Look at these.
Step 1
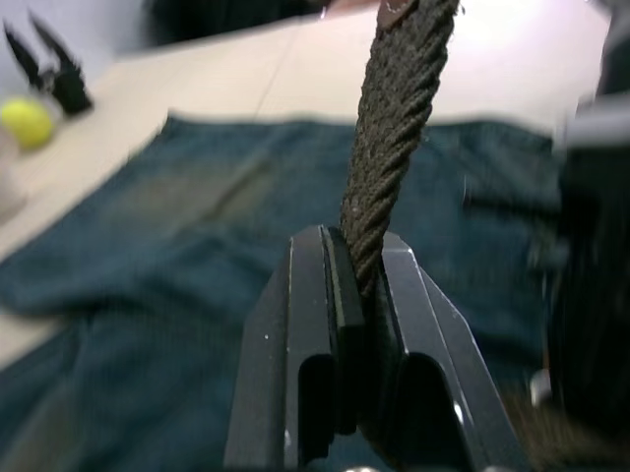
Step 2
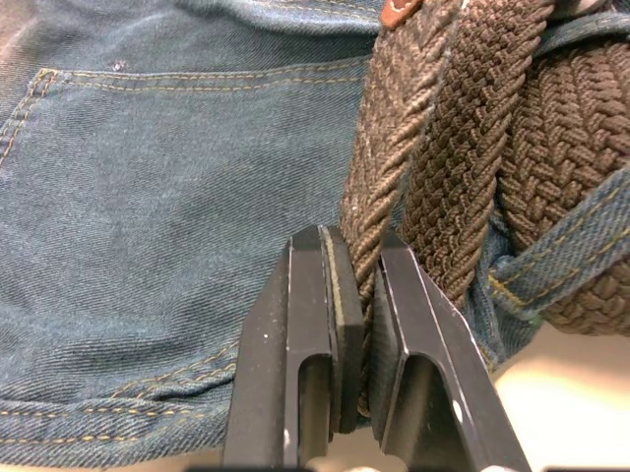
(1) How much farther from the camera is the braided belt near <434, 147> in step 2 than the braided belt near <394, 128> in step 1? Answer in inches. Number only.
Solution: 1.2
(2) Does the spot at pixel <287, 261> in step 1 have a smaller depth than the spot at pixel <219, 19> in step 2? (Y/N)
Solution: Y
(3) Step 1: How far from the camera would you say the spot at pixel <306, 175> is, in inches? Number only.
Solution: 13.8
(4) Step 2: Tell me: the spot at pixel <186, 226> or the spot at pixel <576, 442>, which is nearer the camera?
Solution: spot at pixel <576, 442>
